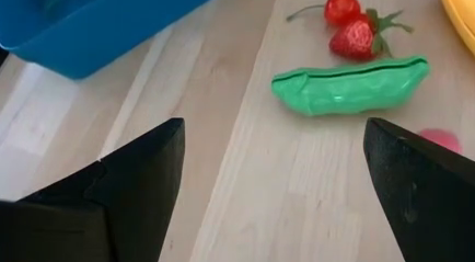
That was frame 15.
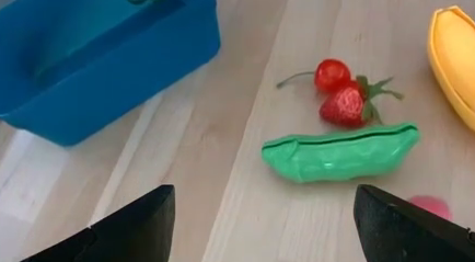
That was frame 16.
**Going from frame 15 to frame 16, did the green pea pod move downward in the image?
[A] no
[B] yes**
B

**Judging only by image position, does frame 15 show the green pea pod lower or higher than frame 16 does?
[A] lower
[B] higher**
B

